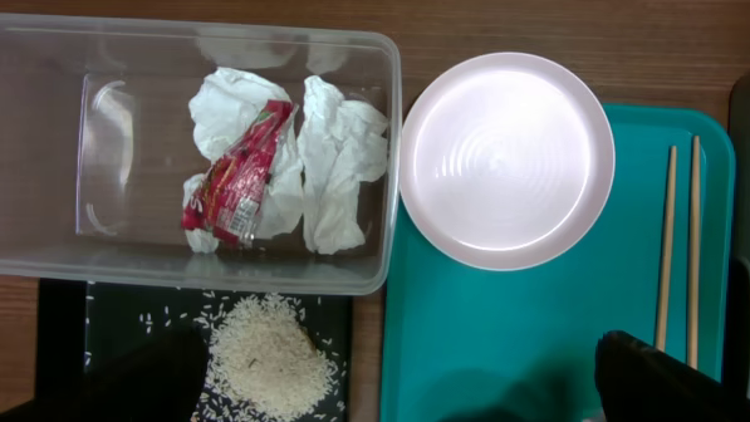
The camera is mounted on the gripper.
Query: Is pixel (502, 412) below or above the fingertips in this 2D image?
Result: below
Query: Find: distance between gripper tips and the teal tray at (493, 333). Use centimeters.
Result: about 31.0 centimetres
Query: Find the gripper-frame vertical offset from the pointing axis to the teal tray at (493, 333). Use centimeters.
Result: 20.5 centimetres down
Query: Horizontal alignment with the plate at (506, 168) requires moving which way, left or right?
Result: right
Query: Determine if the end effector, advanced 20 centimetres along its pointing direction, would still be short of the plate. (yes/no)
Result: yes
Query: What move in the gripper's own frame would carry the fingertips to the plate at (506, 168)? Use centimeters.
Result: 9.4 centimetres right, 6.4 centimetres down, 27.7 centimetres forward
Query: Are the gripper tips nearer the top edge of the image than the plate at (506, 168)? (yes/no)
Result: no
